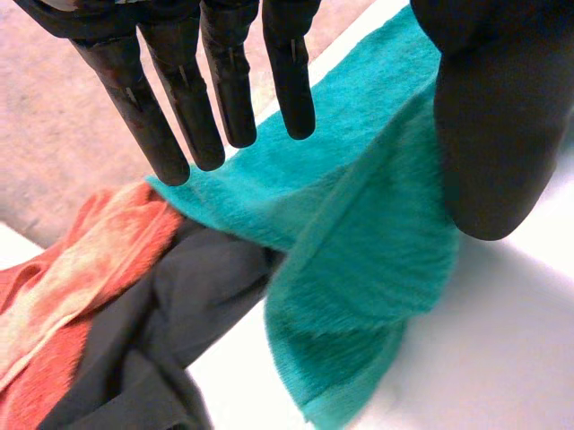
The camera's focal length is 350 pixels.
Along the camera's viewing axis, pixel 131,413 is 17.2 cm out.
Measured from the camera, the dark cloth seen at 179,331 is 21.6 cm away.
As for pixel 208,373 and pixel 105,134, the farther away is pixel 105,134.
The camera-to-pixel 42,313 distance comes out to 28.7 cm.
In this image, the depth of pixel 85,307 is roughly 27.3 cm.
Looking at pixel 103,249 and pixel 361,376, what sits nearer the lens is pixel 361,376.
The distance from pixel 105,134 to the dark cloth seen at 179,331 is 47.1 cm.
